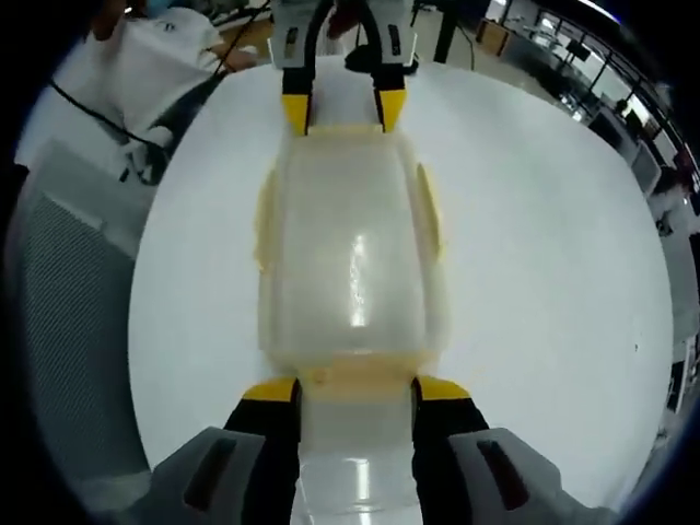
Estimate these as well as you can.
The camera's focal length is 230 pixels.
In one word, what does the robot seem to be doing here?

Gripping

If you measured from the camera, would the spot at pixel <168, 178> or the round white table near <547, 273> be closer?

round white table near <547, 273>

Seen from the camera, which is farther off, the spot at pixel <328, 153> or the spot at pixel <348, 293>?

spot at pixel <328, 153>

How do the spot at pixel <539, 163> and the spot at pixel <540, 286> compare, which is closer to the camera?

spot at pixel <540, 286>

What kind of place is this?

It looks like an indoor office or lab space.

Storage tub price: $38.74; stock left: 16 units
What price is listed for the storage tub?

$38.74

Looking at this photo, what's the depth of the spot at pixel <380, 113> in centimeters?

15.7

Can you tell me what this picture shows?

Two grippers with yellow-tipped jaws are at opposite ends of a translucent plastic container with yellowish edges, above a white surface in a room with desks and a person in the background.

